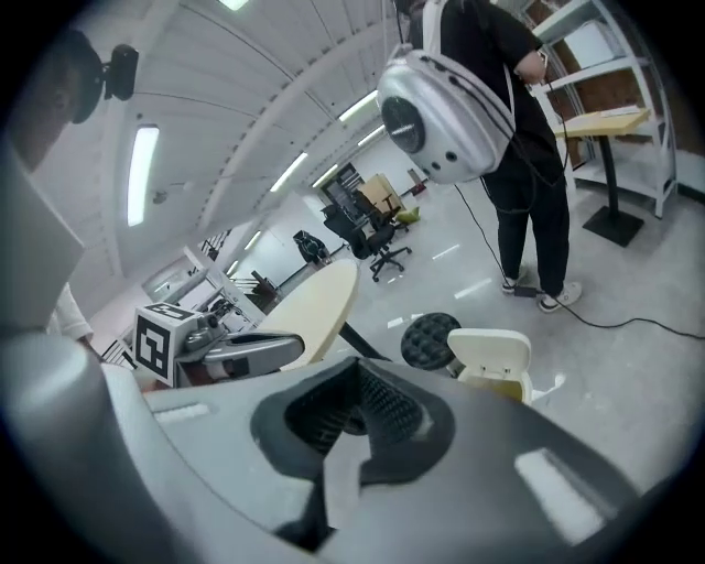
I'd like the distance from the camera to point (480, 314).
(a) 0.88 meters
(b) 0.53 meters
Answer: a
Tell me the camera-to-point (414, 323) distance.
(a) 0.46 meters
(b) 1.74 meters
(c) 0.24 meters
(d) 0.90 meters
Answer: d
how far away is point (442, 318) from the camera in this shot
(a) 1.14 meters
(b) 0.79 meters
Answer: b
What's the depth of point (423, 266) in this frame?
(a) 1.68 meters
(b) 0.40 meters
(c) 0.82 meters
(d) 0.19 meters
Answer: a
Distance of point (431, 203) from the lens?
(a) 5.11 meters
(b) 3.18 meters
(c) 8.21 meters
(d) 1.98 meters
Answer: b
